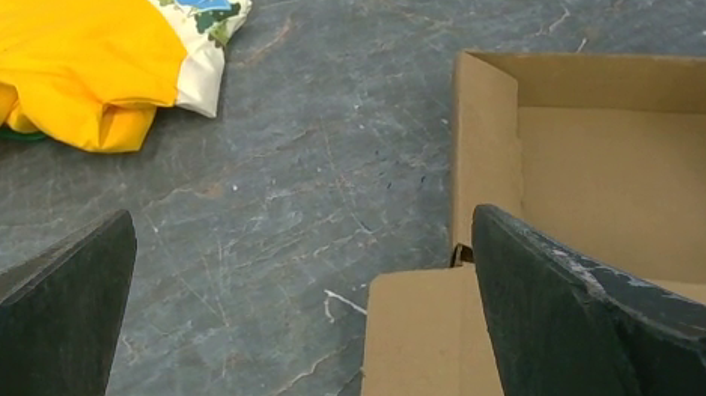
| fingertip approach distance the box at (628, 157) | 0.21 m |
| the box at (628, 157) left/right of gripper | Right |
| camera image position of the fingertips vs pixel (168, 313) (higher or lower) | Higher |
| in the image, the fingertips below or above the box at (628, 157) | Below |
